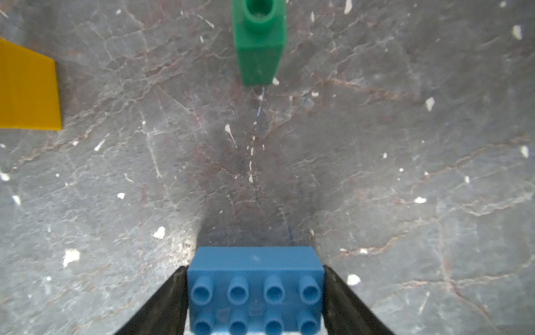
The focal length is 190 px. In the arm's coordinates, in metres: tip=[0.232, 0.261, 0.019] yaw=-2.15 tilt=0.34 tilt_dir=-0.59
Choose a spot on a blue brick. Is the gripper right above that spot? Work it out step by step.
Blue brick: pixel (255, 290)
Going straight down, the gripper lands at: (258, 274)
Error right in the image ≈ -0.001 m
Error up in the image ≈ 0.000 m
Image right, in the arm's axes = (cos(yaw), sin(yaw)) = (cos(-2.15), sin(-2.15)) = (-0.547, -0.837)
Image up, in the arm's axes = (-sin(yaw), cos(yaw)) = (0.837, -0.547)
Move = error right × image right + error up × image up = -0.001 × (-0.547, -0.837) + 0.000 × (0.837, -0.547) = (0.001, 0.001) m
Goal = tip + move = (0.232, 0.261) + (0.001, 0.001) = (0.233, 0.262) m
Distance to move = √(0.001² + 0.001²) = 0.001 m
Lined up (within 0.02 m)? 0.001 < 0.02, so yes
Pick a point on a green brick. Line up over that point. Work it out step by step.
Green brick: pixel (261, 44)
Going straight down, the gripper lands at: (258, 274)
Error right in the image ≈ 0.001 m
Error up in the image ≈ 0.089 m
Image right, in the arm's axes = (cos(yaw), sin(yaw)) = (cos(-2.15), sin(-2.15)) = (-0.547, -0.837)
Image up, in the arm's axes = (-sin(yaw), cos(yaw)) = (0.837, -0.547)
Move = error right × image right + error up × image up = 0.001 × (-0.547, -0.837) + 0.089 × (0.837, -0.547) = (0.074, -0.050) m
Goal = tip + move = (0.232, 0.261) + (0.074, -0.050) = (0.306, 0.211) m
Distance to move = √(0.074² + (-0.050)²) = 0.089 m
Lined up to begin with (within 0.02 m)? 0.089 ≥ 0.02, so no
